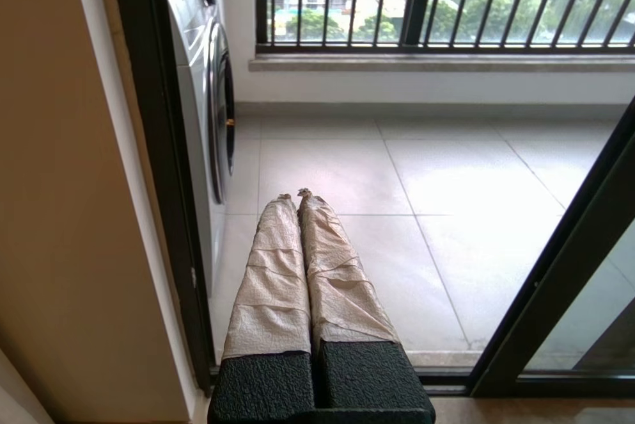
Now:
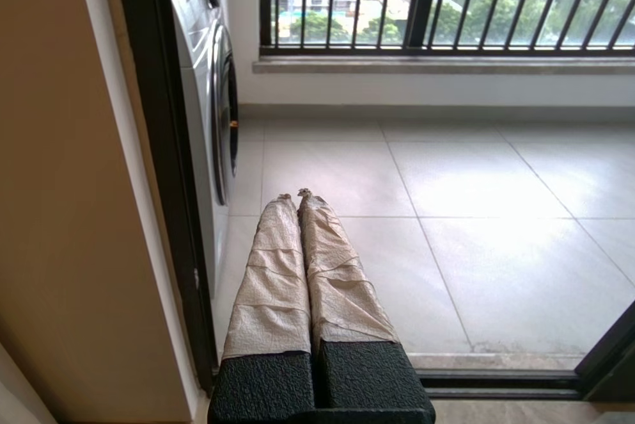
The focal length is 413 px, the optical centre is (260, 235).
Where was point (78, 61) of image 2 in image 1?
[72, 60]
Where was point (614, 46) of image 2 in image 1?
[609, 43]
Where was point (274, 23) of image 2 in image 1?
[270, 21]
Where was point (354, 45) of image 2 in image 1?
[350, 42]
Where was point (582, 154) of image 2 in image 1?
[577, 151]
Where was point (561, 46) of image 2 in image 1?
[557, 44]
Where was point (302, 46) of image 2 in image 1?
[298, 44]
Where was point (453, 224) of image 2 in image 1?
[449, 222]
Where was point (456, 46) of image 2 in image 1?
[453, 44]
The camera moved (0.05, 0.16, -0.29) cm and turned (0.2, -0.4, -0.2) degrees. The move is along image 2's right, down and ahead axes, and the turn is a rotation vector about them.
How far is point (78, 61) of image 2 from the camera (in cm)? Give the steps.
In image 1: (72, 60)
Lens distortion: small
With the camera's turn undone = (72, 60) rotated by (-0.2, 0.4, 0.2) degrees = (76, 62)
Shift in x = 76 − 78 = -2 px, too small to triangulate
Estimated depth ≈ 40.1 cm
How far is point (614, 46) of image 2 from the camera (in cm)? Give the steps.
In image 1: (609, 43)
Lens distortion: small
With the camera's turn undone = (609, 43) rotated by (-0.2, 0.4, 0.2) degrees = (614, 45)
Shift in y = 45 − 46 = -1 px, too small to triangulate
Estimated depth ≈ 208.2 cm
